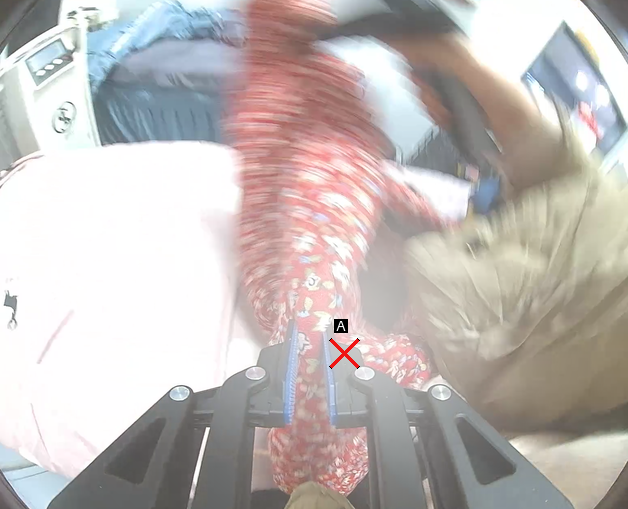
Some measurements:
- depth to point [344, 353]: 0.09 m.
